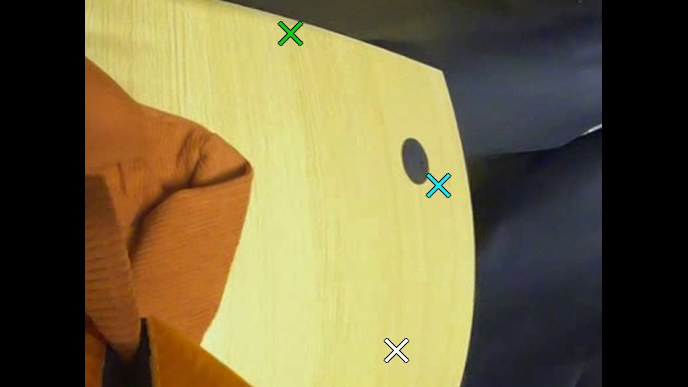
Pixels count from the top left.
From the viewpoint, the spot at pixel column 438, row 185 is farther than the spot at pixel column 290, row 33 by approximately 12.6cm.
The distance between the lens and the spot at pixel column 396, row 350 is 37.1cm.
